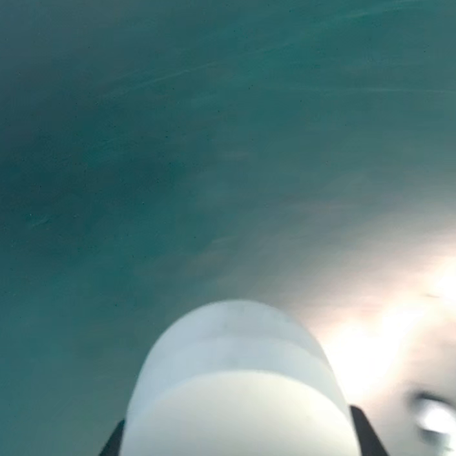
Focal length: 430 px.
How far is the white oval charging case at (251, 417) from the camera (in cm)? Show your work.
Real size ≈ 3.8 cm
Opposite edges: (126, 417), (351, 417)
Size in pixels = 351 - 126 = 225 px
Depth = focal length × real size / size in pixels = 430 × 3.8 / 225 = 7.3 cm
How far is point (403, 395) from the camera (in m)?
0.199
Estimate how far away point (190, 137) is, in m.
0.184
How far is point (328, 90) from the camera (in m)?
0.187
